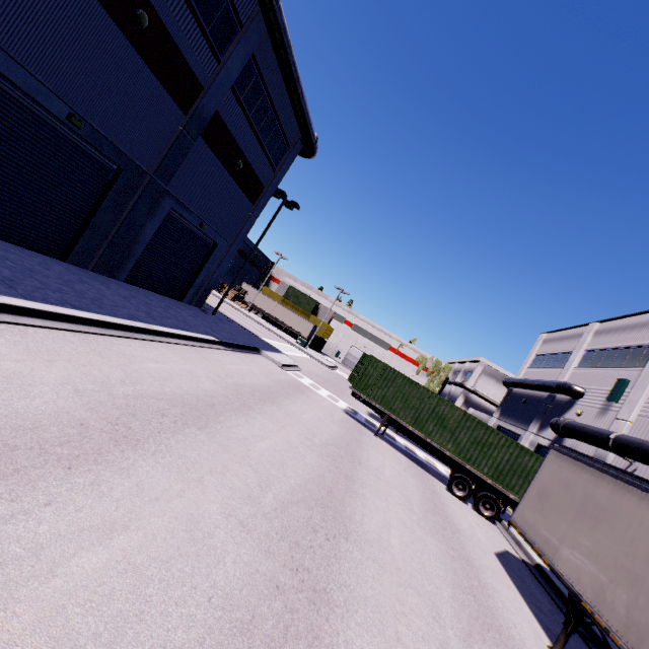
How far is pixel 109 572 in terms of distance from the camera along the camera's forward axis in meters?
3.24

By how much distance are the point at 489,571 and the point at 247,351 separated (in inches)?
567

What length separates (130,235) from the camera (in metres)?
14.7

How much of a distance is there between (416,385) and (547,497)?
822 cm

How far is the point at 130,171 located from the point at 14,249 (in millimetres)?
5220

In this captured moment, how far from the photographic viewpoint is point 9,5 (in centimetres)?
833

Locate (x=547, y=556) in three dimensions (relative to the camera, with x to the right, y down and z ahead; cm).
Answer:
(551, 573, 803)

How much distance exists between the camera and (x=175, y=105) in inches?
535

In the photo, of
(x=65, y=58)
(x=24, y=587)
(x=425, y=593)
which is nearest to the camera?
(x=24, y=587)

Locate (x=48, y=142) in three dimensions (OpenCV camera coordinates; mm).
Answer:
(-9188, -6052, 10789)

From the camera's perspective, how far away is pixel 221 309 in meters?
32.9

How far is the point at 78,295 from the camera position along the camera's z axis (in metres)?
9.94

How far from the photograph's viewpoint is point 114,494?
416cm

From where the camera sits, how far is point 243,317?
128 feet

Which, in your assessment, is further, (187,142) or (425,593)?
(187,142)

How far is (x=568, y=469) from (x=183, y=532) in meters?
9.97

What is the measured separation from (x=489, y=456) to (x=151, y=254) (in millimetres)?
19533

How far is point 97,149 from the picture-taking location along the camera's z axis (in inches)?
474

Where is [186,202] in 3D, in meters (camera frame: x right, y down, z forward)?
(-7.16, -6.33, 16.80)

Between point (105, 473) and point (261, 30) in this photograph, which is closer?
point (105, 473)

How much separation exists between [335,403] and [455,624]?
561 inches

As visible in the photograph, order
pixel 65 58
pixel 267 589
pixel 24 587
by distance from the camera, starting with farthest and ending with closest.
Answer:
pixel 65 58 > pixel 267 589 > pixel 24 587
